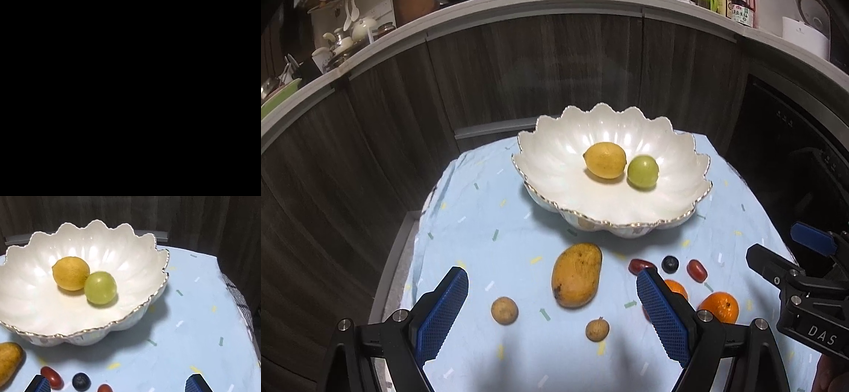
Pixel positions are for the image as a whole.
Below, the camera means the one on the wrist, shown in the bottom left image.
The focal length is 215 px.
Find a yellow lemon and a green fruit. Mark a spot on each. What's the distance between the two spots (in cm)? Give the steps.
Yellow lemon: at (71, 273), depth: about 31.4 cm
Green fruit: at (100, 287), depth: about 29.9 cm
Offset in the image plane: about 5.2 cm
Depth offset = 31.4 - 29.9 = 1.5 cm
Straight-line distance = sqrt(offset in the image plane^2 + depth offset^2) = sqrt(5.2^2 + 1.5^2) = 5.4 cm
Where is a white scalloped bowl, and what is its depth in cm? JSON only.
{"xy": [17, 295], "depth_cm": 33.1}
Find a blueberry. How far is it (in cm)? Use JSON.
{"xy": [81, 381], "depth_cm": 23.4}
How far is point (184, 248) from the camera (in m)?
0.651
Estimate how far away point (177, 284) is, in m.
0.357
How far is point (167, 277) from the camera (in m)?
0.257
